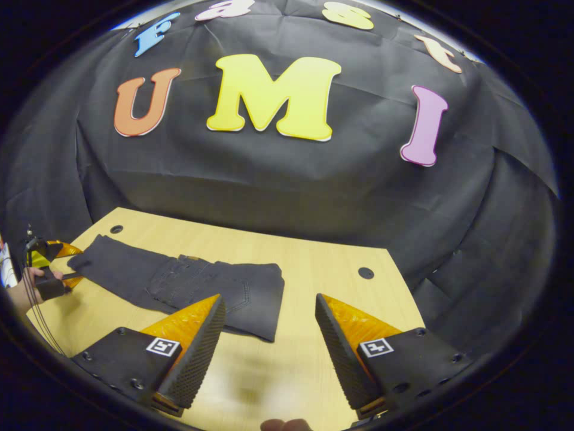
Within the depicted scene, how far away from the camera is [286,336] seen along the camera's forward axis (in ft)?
1.10

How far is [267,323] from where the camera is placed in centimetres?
33.9

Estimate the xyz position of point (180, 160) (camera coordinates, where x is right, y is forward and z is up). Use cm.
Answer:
(-34.0, 53.5, 20.5)

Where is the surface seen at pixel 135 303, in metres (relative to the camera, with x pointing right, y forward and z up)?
(-0.340, 0.291, -0.227)

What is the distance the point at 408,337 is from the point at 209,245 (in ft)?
1.90

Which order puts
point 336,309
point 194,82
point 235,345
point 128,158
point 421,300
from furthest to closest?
point 421,300
point 128,158
point 194,82
point 235,345
point 336,309

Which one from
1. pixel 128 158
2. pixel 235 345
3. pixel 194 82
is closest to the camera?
pixel 235 345

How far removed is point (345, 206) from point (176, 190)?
58.0 cm

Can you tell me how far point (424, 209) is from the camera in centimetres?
62.3

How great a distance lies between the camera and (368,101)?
42.5 centimetres

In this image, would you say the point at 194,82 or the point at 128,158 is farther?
the point at 128,158

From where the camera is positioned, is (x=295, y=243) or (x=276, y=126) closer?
(x=276, y=126)

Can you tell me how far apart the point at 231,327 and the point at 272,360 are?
0.12 metres

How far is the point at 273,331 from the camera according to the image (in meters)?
0.33

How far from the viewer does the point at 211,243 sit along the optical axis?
56.8cm

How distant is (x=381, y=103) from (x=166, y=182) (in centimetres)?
75.0

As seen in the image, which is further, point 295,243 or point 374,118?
point 295,243

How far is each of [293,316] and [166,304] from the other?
290 millimetres

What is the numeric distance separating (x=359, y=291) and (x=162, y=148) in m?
0.80

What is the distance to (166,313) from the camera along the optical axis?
1.002 feet

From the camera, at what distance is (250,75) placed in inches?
15.55

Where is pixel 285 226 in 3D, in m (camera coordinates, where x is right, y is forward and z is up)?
(-0.005, 0.661, -0.043)

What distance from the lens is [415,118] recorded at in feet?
1.42
